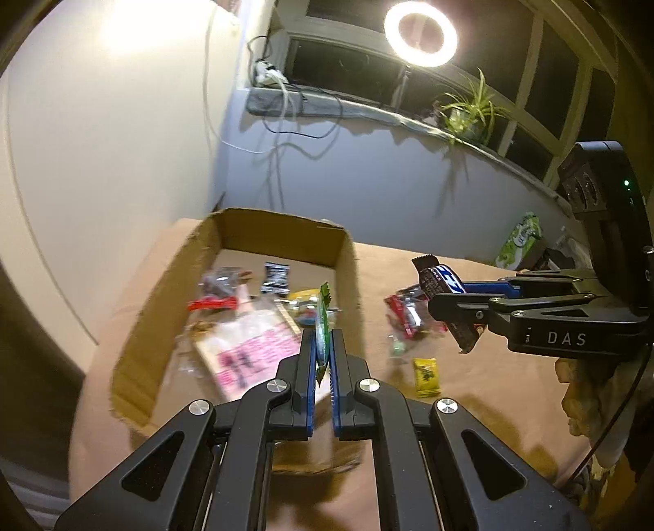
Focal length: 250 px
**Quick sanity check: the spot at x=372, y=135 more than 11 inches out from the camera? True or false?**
True.

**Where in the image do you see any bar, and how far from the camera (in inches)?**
x=443, y=281, 6.3 inches

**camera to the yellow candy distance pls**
Close to 9.1 inches.

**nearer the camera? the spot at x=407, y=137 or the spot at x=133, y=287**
The spot at x=133, y=287 is nearer.

